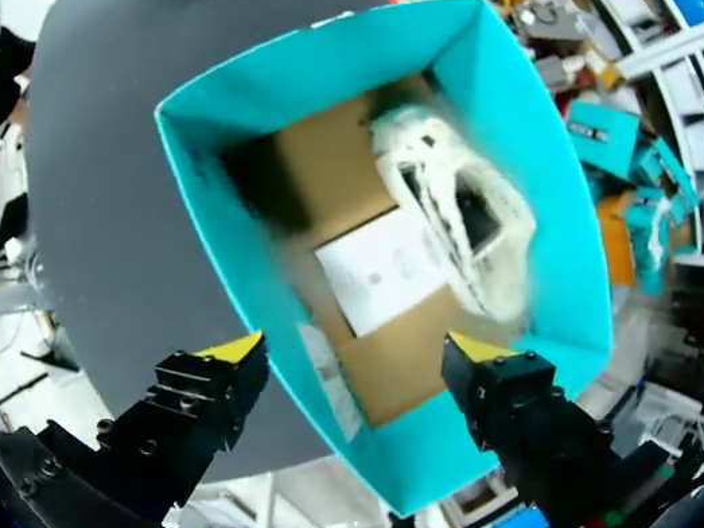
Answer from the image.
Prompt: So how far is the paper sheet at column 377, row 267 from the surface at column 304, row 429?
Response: About 23.8cm

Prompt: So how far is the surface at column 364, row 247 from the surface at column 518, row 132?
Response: About 20.5cm

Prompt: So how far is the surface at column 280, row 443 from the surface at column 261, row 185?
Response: About 34.0cm

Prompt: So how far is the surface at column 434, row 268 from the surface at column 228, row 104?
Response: About 27.4cm

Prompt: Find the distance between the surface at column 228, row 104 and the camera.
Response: About 17.7cm

